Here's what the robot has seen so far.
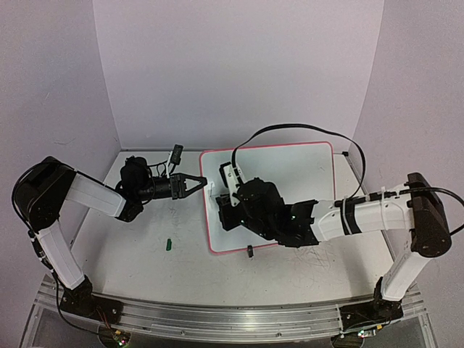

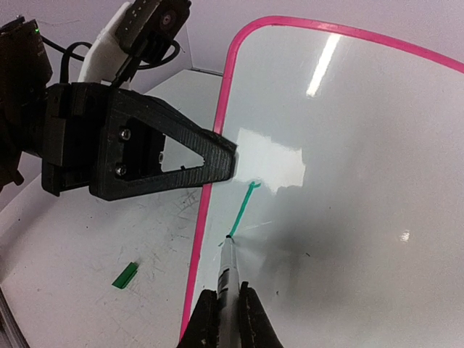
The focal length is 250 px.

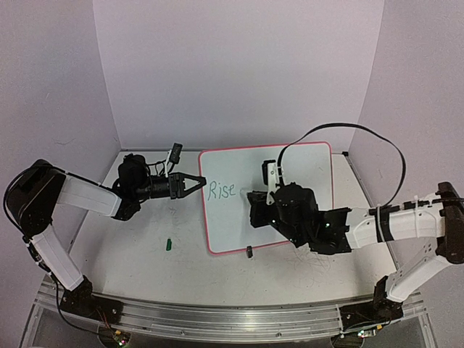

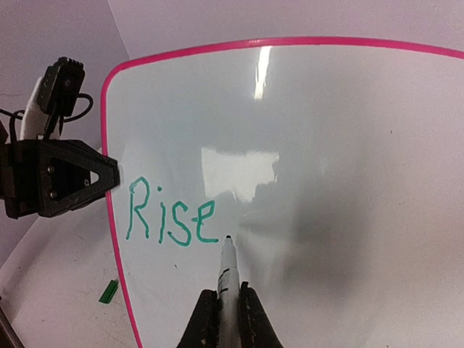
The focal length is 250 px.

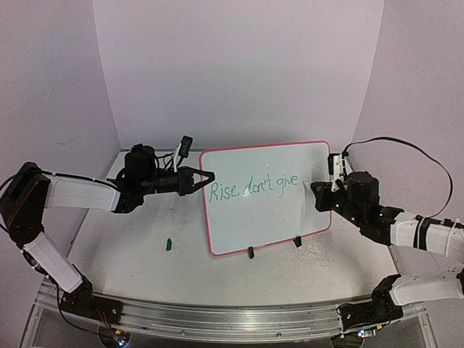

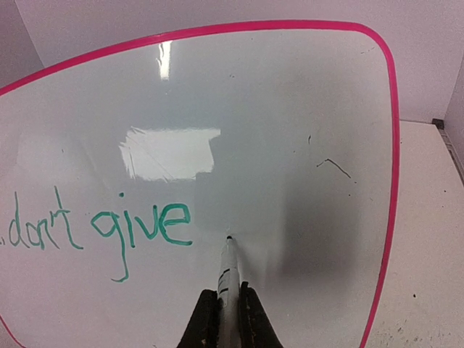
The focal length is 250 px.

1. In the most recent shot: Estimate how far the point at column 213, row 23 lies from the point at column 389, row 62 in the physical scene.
about 0.424 meters
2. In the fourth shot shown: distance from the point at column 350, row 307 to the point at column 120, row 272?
about 0.183 meters
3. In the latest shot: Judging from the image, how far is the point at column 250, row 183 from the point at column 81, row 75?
about 0.120 meters
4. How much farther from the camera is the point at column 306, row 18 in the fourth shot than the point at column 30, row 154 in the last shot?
0.308 meters
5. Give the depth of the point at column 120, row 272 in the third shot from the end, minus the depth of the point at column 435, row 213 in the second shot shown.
0.092 meters
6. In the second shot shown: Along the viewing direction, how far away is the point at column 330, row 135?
about 0.109 meters
